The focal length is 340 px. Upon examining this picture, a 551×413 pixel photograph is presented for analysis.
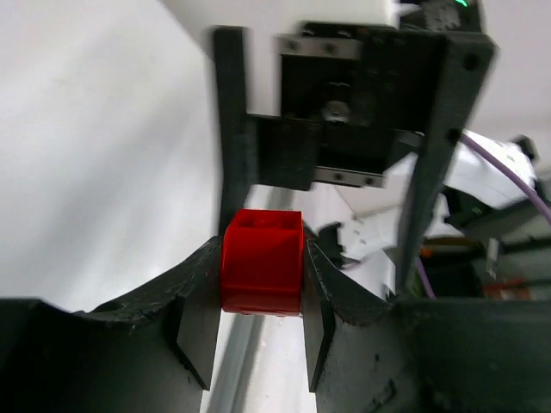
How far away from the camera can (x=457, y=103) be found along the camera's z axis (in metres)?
0.157

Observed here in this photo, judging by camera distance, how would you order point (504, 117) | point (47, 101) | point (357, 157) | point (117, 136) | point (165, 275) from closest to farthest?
point (165, 275) → point (357, 157) → point (47, 101) → point (117, 136) → point (504, 117)

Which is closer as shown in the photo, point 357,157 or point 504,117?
point 357,157

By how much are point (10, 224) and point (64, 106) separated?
0.541 feet

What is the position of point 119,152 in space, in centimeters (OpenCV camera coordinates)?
(-21.6, -7.9, 46.6)

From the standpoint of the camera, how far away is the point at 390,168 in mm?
220

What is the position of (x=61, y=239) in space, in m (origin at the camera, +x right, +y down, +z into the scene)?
(-0.243, 0.034, 0.381)

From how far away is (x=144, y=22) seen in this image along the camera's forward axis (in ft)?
1.850

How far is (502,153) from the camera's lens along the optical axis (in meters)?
0.375

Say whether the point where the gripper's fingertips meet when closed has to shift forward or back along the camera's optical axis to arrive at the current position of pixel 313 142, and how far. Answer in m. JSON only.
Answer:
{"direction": "forward", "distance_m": 0.055}

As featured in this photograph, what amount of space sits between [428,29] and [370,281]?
881mm

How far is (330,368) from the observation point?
6.8cm

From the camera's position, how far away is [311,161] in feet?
0.697

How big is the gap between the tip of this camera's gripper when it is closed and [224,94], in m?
0.084

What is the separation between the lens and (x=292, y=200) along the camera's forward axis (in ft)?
2.527

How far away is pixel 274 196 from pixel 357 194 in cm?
32.8

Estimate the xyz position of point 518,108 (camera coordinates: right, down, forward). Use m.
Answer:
(0.471, -0.196, 0.648)

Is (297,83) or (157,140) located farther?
(157,140)

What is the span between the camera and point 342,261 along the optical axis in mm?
621

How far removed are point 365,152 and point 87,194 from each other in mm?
355

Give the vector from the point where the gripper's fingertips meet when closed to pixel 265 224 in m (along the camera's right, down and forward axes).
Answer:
(0.002, -0.010, 0.002)

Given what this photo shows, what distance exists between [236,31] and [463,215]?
414 mm

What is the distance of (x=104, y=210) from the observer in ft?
1.410

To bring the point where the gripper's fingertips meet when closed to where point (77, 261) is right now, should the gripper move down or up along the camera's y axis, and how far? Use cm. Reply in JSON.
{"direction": "down", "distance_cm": 4.4}

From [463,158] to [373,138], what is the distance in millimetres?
207

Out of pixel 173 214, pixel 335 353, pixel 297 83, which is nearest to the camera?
pixel 335 353

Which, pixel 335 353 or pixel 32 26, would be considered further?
pixel 32 26
